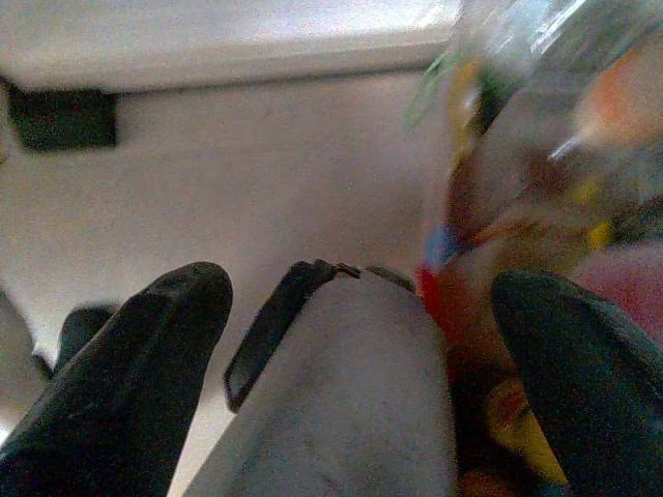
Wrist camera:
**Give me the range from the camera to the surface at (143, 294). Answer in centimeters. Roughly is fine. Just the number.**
8

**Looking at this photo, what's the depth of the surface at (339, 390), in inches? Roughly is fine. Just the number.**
4

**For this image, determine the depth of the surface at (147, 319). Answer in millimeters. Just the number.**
70

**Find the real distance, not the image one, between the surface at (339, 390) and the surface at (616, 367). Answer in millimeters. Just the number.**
61

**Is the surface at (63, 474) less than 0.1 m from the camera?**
yes

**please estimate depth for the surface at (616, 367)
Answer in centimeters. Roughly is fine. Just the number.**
6

